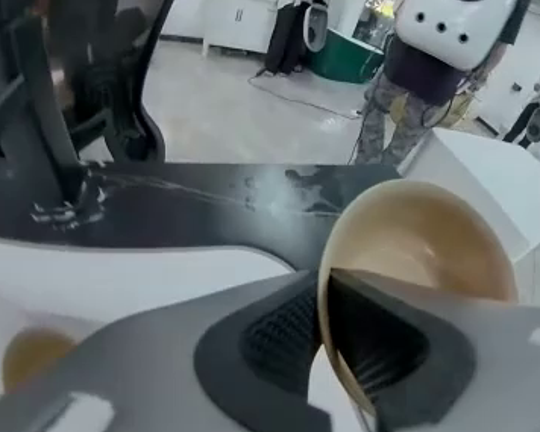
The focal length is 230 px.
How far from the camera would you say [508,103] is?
225.1 cm

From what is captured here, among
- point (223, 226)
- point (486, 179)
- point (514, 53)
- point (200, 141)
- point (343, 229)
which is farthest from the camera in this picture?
point (514, 53)

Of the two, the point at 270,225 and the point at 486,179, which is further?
the point at 486,179

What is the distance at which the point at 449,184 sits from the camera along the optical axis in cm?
79.6

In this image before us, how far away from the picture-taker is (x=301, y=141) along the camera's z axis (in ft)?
5.43

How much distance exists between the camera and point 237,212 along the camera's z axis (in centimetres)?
23.2

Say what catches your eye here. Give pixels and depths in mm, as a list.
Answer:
- bowl (431,247): 131 mm

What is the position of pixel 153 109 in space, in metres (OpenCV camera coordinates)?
(-0.904, -0.741, 1.577)

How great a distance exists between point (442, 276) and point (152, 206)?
248 millimetres

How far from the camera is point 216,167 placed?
26.0 centimetres

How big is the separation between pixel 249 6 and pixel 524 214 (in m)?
2.94

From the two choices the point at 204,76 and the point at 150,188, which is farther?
the point at 204,76

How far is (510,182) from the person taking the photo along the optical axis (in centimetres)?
69.3

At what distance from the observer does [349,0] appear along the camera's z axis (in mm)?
2210

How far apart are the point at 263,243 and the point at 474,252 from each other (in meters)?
0.17

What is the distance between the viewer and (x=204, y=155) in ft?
4.65

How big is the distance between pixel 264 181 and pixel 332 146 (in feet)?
5.22

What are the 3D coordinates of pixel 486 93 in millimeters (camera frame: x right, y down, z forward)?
(3866, -2070, 2554)
